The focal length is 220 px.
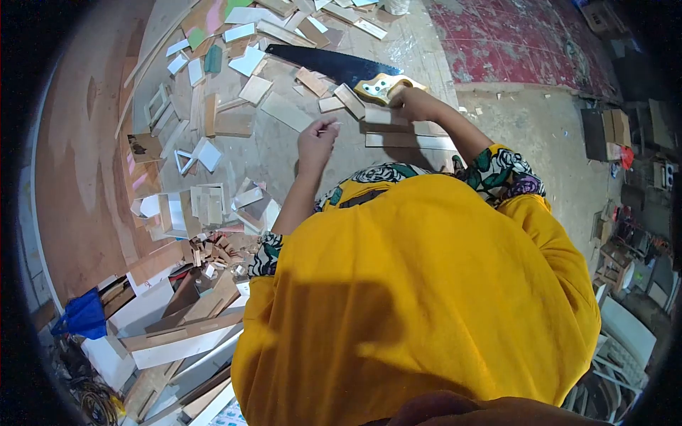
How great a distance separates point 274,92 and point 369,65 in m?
0.247

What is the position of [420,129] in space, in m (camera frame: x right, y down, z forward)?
(0.161, -0.219, 0.475)

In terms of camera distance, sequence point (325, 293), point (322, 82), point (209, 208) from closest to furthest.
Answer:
point (325, 293) < point (322, 82) < point (209, 208)

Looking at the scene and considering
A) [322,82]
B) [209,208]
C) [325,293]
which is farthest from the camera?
[209,208]

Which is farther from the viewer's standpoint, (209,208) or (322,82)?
(209,208)

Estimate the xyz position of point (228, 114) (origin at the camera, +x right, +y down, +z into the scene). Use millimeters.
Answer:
(-339, -289, 473)

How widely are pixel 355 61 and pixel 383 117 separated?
0.587ft

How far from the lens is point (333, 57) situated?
43.0cm

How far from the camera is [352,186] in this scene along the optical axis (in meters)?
0.335

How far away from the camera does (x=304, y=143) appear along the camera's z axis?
15.10 inches

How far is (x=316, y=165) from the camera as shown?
38.5cm

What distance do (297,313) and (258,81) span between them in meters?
0.543

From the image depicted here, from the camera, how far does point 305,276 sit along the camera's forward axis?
0.214 metres

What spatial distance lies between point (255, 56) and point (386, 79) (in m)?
0.355

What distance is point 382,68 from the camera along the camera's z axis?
43.0 cm

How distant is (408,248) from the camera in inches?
7.51

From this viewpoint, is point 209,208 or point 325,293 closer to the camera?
point 325,293

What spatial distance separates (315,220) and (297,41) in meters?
0.485

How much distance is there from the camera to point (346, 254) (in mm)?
213

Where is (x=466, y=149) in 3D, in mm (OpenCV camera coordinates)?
(189, -117, 314)

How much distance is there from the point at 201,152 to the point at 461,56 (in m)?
1.323

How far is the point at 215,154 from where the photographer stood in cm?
49.2
